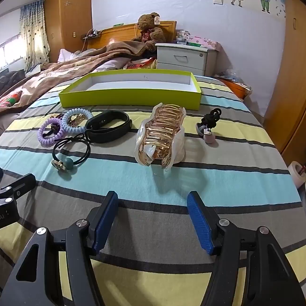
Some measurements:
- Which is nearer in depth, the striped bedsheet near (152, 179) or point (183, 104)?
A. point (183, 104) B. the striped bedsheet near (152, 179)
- B. the striped bedsheet near (152, 179)
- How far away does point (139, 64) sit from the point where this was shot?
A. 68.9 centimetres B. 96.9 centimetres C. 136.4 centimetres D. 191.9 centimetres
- B. 96.9 centimetres
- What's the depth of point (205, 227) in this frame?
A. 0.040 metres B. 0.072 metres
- B. 0.072 metres
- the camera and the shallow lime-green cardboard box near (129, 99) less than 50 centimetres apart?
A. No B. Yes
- B. Yes
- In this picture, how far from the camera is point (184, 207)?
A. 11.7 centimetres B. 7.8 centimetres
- A. 11.7 centimetres
